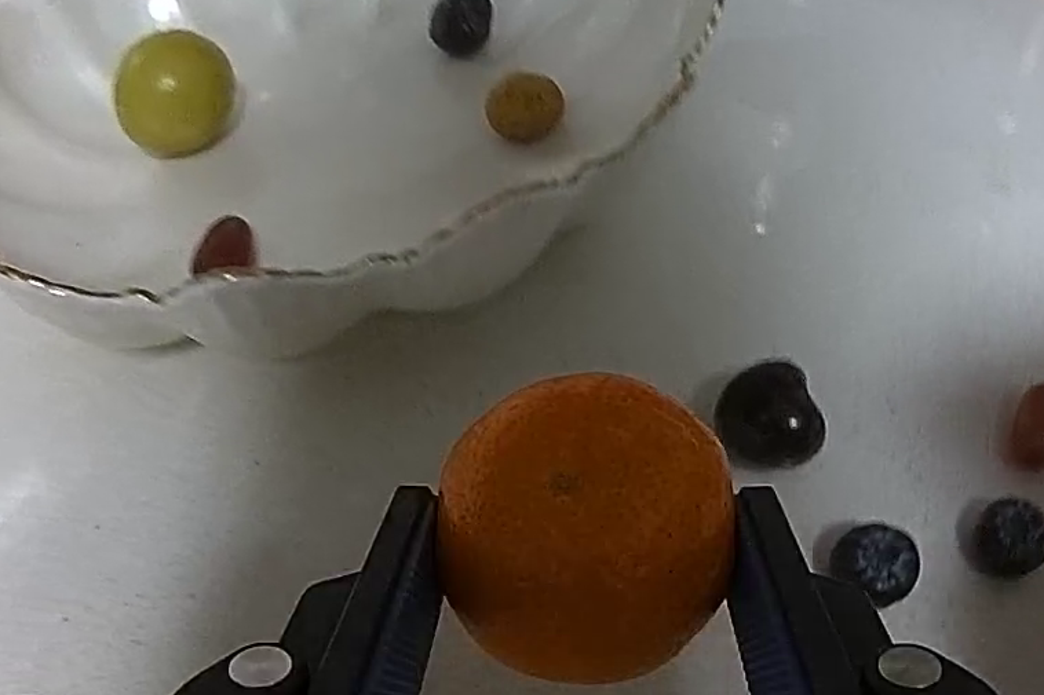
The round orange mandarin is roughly 0.04 metres across.
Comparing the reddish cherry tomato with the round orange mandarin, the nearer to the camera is the round orange mandarin.
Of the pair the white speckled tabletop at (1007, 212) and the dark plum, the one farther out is the white speckled tabletop.
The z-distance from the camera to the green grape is 0.28 metres.
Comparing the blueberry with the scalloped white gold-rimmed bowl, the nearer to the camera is the scalloped white gold-rimmed bowl.
